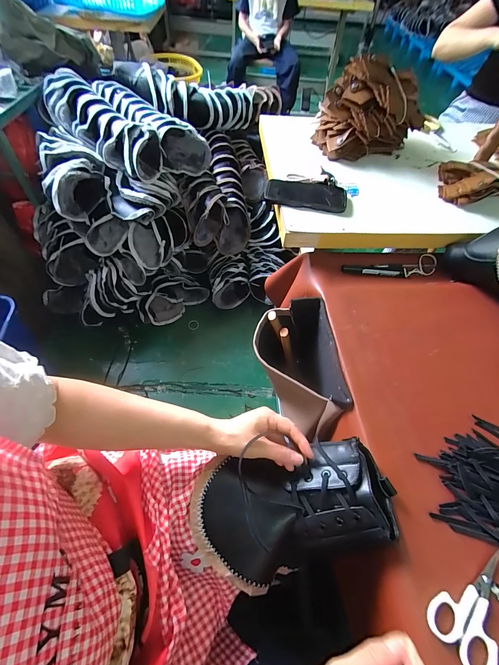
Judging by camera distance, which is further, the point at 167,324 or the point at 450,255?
the point at 167,324

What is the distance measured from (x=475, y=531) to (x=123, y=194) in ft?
3.94

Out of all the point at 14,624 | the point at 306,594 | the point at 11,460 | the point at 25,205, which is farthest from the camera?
the point at 25,205

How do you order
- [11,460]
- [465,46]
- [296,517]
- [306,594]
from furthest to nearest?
1. [465,46]
2. [306,594]
3. [296,517]
4. [11,460]

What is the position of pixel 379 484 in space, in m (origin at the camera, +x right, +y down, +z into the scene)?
(0.156, 0.182, 0.360)

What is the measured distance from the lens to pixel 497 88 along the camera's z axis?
3.620 feet

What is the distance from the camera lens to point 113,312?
1184 millimetres

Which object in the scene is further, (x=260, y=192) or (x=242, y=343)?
(x=260, y=192)

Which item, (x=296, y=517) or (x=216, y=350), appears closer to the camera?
(x=296, y=517)

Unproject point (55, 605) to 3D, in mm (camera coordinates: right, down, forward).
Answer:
(-132, 186, 205)

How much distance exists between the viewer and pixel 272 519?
0.37 meters

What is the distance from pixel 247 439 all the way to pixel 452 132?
1100 millimetres

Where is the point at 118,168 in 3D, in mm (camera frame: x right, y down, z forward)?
(-462, -578, 1062)

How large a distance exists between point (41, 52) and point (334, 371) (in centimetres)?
164.5

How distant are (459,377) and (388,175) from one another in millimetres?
538

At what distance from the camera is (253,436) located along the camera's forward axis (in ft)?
1.22

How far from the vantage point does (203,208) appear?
1231 mm

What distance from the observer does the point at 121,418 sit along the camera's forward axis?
364 mm

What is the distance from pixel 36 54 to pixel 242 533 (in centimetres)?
175.0

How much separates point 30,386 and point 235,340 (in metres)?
1.04

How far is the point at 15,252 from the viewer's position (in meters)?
1.12

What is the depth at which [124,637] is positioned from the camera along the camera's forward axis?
0.29 m

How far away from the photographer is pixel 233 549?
1.182ft
